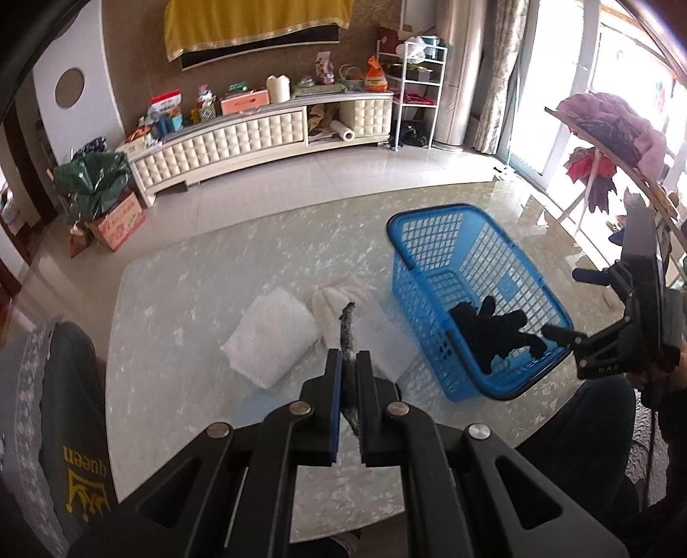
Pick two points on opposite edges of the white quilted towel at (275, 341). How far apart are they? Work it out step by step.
Actual span ≈ 9.4 cm
Edge pixels: (243, 316), (298, 359)
Apparent span = √((298 − 243)² + (359 − 316)²) = 70 px
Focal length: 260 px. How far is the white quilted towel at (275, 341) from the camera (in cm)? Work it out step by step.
Depth = focal length × actual span / apparent span = 260 × 9.4 / 70 = 34.9 cm
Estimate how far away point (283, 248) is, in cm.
48.2
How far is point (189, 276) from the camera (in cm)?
43.9
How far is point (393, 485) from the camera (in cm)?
25.3
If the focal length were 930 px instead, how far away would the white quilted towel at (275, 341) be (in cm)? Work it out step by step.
Depth = focal length × actual span / apparent span = 930 × 9.4 / 70 = 124.9 cm
